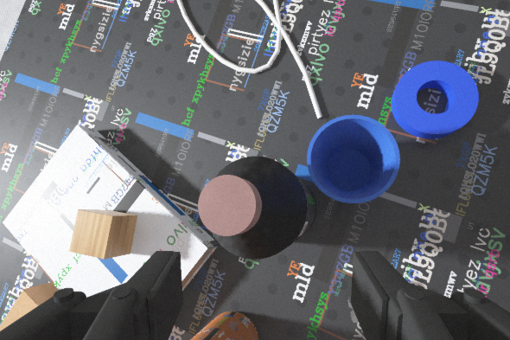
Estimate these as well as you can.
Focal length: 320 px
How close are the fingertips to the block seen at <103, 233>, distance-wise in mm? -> 232 mm
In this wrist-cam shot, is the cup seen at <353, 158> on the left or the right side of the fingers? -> right
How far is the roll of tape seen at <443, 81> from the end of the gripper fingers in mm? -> 270 mm
